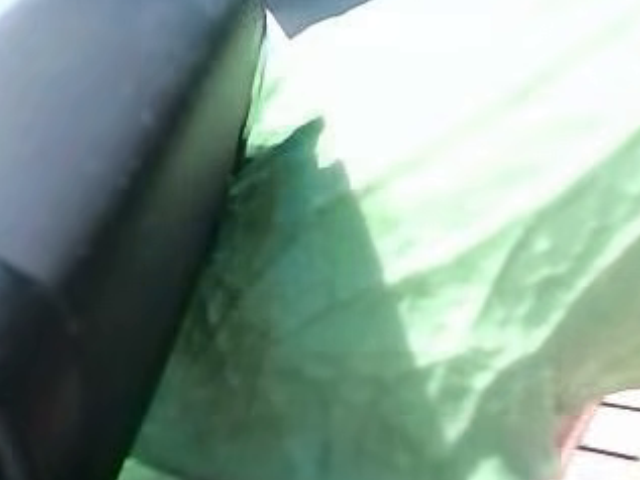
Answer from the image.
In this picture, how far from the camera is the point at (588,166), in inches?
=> 3.8 inches
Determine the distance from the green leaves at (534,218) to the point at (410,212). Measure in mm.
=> 17 millimeters
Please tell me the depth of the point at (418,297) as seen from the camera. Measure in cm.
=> 9.3 centimeters
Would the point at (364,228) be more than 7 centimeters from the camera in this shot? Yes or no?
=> Yes
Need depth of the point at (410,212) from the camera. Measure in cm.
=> 9.5 centimeters
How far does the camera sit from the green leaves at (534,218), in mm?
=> 96 millimeters
